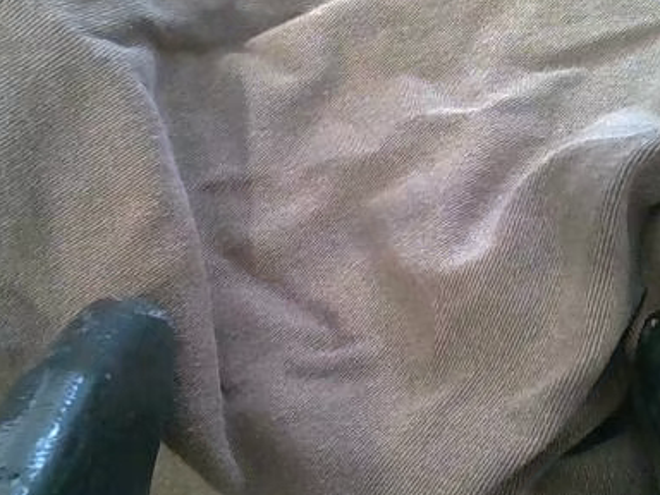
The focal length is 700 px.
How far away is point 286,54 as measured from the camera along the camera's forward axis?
0.403 ft

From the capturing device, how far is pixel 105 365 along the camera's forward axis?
7.7 centimetres

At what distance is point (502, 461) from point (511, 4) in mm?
77

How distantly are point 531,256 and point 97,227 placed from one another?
62mm

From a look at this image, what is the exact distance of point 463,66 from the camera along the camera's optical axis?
119 millimetres

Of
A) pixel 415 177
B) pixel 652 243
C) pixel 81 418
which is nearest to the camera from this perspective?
pixel 81 418

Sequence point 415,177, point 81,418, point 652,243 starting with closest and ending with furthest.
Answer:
point 81,418 → point 652,243 → point 415,177

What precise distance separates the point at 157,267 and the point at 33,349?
0.071ft

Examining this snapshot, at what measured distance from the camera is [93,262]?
0.102 metres

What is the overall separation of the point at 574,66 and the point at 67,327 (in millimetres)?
87

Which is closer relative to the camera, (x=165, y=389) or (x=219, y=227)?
(x=165, y=389)

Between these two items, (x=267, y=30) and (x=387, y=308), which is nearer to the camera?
(x=387, y=308)

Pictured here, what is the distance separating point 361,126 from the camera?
0.390ft

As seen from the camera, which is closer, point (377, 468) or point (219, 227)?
point (377, 468)

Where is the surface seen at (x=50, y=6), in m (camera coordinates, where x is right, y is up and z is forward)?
(-0.042, 0.036, 0.107)

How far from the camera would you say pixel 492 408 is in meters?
0.092

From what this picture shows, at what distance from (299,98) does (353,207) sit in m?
0.022

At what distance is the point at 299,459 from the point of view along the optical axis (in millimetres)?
98

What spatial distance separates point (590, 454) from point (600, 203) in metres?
0.036

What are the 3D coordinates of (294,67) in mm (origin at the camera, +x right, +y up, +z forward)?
(-6, 31, 122)

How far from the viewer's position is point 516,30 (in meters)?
0.119

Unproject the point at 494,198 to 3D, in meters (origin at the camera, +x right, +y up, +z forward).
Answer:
(0.025, 0.007, 0.105)

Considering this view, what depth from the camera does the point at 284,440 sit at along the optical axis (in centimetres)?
9.9
